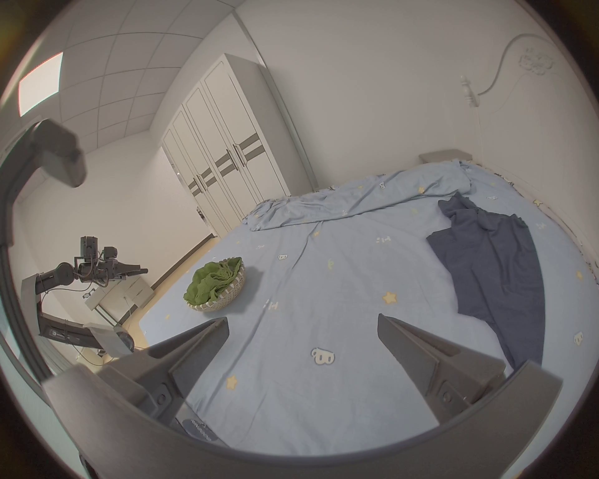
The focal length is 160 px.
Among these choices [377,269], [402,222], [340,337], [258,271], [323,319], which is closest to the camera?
[340,337]

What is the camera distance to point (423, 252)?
15.42 inches

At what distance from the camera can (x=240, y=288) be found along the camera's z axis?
1.826 feet

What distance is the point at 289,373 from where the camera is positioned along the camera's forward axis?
27.7cm

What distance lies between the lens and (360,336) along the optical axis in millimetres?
292

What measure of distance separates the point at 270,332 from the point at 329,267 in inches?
10.35

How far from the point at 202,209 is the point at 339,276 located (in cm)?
239.9

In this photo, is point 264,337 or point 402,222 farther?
point 402,222

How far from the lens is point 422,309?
274 millimetres

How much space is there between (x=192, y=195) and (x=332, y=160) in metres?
2.00

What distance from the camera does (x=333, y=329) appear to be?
33.3cm

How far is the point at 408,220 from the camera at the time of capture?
541mm

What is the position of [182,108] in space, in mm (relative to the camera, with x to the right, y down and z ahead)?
(-1325, -1503, 1270)

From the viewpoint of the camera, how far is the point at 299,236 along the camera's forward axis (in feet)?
2.56

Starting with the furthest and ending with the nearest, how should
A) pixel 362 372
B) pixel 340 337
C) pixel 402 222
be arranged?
pixel 402 222 → pixel 340 337 → pixel 362 372

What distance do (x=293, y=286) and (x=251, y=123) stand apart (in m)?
1.40

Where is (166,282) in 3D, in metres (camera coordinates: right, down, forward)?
(-2.631, 0.840, 2.594)

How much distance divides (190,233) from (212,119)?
7.998 ft

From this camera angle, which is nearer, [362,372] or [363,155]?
[362,372]

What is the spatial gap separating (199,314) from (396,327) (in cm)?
70.8

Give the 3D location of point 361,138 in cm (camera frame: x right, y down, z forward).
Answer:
(62.0, -99.7, 137.5)

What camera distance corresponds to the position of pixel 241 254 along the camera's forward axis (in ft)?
2.89

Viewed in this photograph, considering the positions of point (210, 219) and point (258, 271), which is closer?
point (258, 271)
